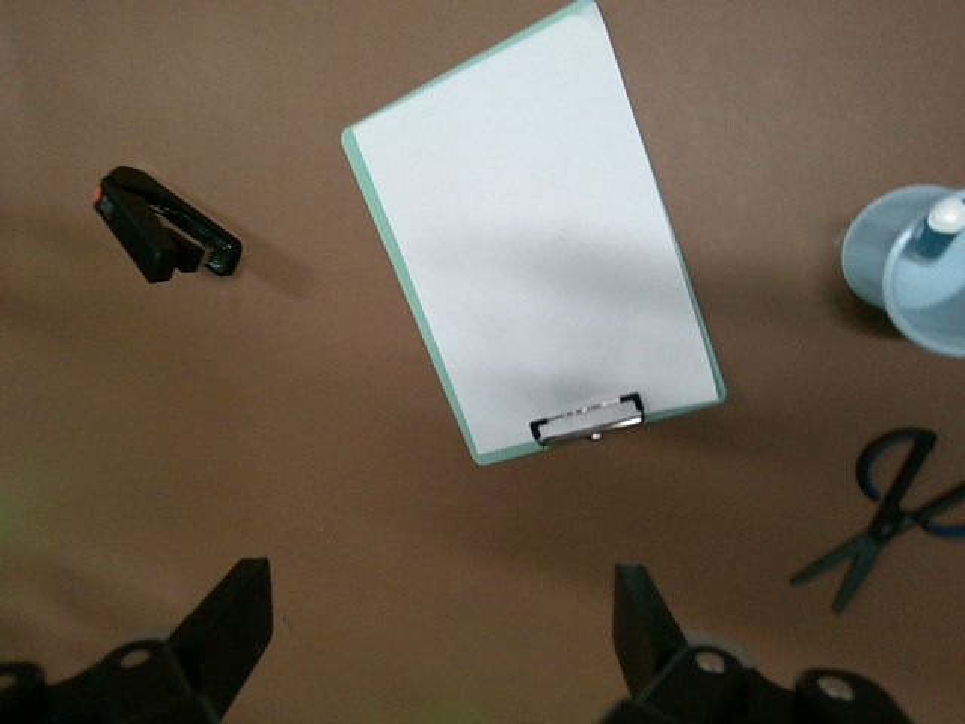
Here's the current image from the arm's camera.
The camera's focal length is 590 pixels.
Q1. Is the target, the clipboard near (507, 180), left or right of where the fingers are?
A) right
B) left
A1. A

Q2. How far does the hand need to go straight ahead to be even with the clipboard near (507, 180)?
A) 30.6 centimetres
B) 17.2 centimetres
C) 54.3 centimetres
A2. A

